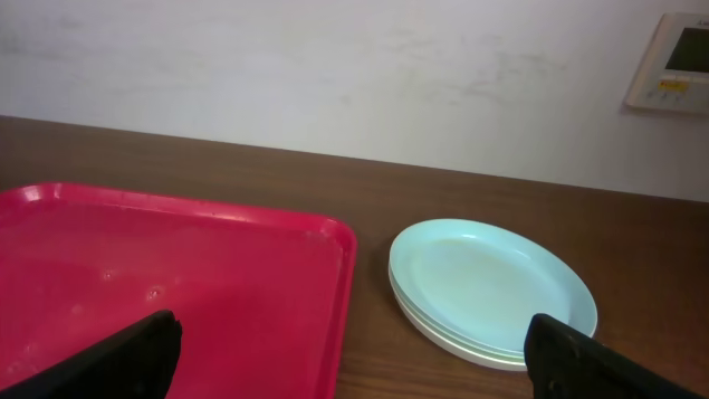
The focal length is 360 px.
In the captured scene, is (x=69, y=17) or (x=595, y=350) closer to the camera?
(x=595, y=350)

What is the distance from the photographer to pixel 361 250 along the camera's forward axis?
0.402 meters

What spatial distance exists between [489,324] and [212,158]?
1.538ft

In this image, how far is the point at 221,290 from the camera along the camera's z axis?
13.00 inches

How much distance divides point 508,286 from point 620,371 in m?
0.317

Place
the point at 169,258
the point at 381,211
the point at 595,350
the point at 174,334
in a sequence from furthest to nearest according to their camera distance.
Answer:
the point at 381,211
the point at 169,258
the point at 174,334
the point at 595,350

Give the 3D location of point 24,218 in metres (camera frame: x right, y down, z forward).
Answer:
(-0.365, 0.021, 0.392)

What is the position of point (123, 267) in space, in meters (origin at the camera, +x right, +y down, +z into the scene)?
(-0.221, 0.065, 0.342)

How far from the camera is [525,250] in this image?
0.392 m

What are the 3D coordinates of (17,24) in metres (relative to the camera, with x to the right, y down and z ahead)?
(-0.548, -0.285, 0.578)

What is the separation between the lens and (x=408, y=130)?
1.956 feet

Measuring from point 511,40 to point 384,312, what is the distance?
1.407 feet

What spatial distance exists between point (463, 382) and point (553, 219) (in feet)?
1.050

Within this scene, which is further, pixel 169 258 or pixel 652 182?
pixel 652 182

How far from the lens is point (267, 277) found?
13.80 inches

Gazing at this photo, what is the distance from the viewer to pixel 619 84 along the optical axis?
1.737 ft

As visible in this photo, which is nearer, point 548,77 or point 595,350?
point 595,350

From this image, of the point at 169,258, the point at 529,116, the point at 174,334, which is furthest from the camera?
the point at 529,116

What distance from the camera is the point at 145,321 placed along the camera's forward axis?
0.083 m

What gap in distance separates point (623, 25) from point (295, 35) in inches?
18.13

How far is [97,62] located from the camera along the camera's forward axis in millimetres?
594

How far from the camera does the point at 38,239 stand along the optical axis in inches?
14.38

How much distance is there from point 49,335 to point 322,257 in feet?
0.760
